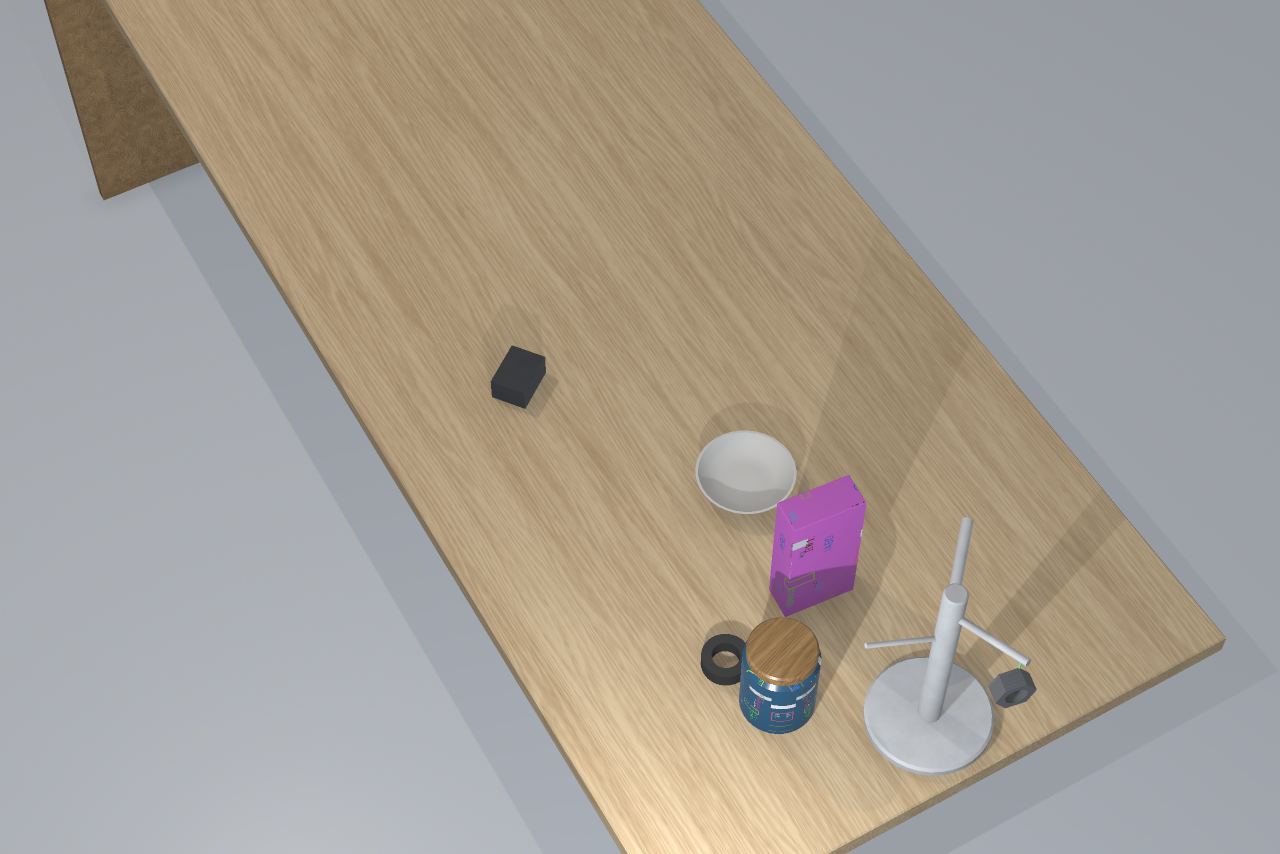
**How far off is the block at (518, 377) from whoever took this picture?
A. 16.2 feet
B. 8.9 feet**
B

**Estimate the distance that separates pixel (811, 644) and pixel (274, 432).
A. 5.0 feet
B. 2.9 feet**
A

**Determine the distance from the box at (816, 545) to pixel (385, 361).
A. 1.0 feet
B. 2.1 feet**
B

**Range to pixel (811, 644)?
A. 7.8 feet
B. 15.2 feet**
A

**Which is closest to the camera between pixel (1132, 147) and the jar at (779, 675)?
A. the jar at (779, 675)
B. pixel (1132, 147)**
A

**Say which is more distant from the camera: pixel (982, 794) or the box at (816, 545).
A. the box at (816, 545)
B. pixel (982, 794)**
B

